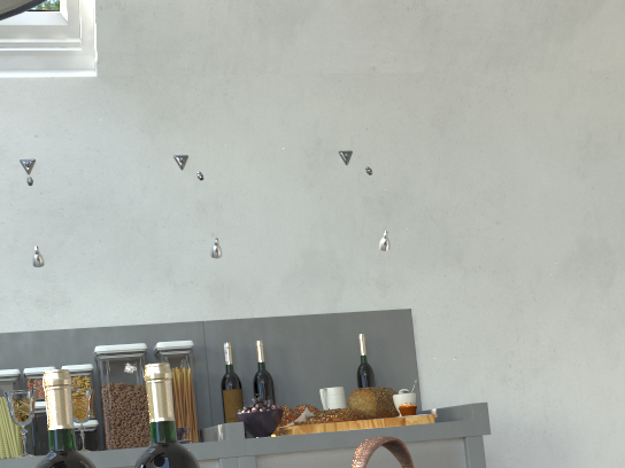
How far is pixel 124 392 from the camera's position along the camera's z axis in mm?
3233

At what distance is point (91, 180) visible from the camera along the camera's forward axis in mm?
3504

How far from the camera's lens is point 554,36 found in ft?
13.0

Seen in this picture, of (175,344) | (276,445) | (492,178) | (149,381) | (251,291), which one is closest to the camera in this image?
(149,381)

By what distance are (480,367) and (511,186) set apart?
0.70m

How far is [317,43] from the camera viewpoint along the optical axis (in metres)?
3.74

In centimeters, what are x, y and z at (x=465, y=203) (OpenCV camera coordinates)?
(57, -11, 384)

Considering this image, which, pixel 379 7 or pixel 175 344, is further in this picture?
pixel 379 7

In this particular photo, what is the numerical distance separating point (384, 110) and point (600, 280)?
1039 mm

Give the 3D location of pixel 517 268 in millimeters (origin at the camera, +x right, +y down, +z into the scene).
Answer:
(768, 136, 3835)

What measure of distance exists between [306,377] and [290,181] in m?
0.71

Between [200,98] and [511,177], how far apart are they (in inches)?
47.3

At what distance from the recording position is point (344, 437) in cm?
294

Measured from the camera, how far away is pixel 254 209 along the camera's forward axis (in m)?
3.63

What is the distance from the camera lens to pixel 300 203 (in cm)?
368

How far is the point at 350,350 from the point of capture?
3.59m

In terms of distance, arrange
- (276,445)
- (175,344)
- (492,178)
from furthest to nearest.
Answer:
(492,178) → (175,344) → (276,445)

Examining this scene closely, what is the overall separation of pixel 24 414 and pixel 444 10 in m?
2.10

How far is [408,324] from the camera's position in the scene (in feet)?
12.0

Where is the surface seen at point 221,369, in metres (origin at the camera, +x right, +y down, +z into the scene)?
(-0.32, 0.47, 3.46)

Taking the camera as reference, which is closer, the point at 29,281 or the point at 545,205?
the point at 29,281

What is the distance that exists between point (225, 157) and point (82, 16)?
676 mm
